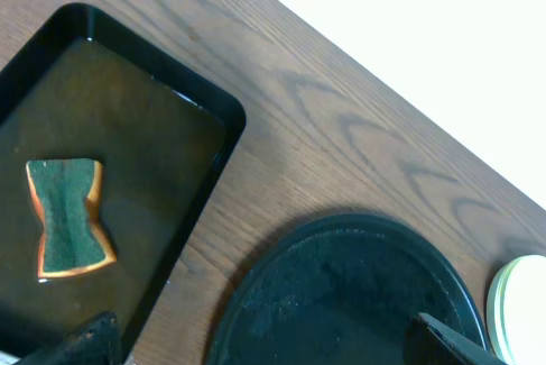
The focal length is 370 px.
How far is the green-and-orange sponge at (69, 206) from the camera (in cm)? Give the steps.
Real size ~ 9.1 cm
Opposite edges: (65, 160), (77, 275)
Size in the image = sqrt((77 - 65)**2 + (275 - 160)**2) = 116 px
Distance = focal length * real size / size in the image = 370 * 9.1 / 116 = 29.0 cm
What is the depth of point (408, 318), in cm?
42.8
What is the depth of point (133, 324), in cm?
30.4
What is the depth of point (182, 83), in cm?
36.2
